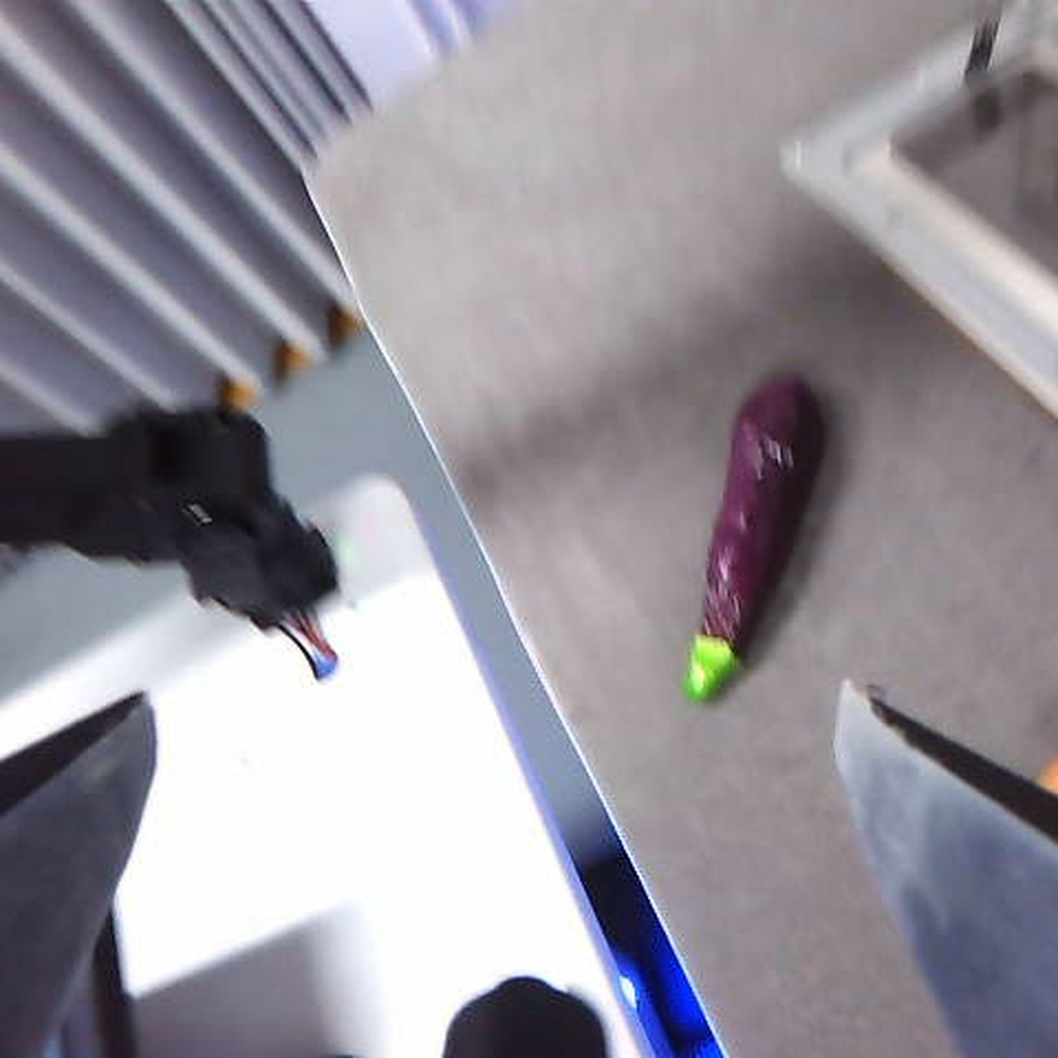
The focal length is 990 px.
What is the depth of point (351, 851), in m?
0.507
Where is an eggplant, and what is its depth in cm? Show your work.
Position in the image: (752, 527)
Endpoints: (726, 686), (790, 375)
Apparent size = √((790 - 726)² + (686 - 375)²) = 318 px
Physical size ≈ 15.8 cm
Depth = focal length × physical size / apparent size = 990 × 15.8 / 318 = 49.2 cm
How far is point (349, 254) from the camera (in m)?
0.719
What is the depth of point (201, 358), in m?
1.788
